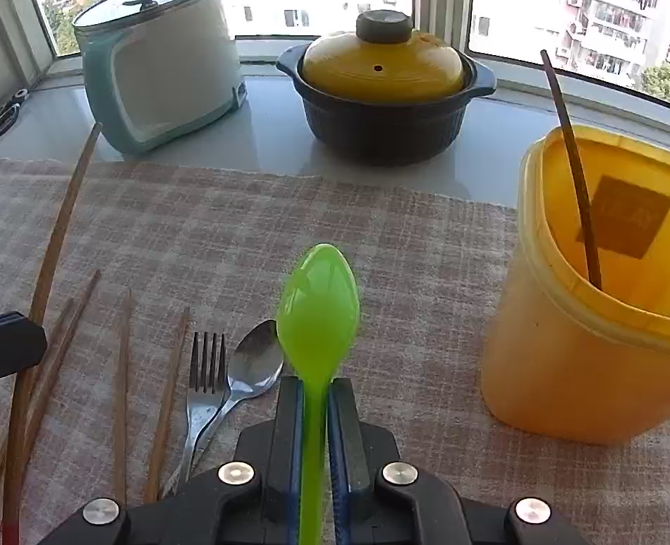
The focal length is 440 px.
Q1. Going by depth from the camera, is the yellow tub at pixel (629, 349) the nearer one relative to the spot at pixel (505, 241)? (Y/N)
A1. Y

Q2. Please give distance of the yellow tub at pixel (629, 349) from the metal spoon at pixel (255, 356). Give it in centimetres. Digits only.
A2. 21.2

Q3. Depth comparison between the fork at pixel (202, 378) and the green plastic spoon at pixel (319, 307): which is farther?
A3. fork

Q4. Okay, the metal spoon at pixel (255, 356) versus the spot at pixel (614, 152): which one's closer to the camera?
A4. spot at pixel (614, 152)

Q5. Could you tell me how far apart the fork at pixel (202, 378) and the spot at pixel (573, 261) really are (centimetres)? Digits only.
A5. 24.3

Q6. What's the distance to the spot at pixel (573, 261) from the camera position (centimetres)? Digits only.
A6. 23.9

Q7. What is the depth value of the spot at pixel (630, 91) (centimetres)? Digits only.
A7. 44.5

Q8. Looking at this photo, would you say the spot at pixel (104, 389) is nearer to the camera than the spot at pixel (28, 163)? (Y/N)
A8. Y

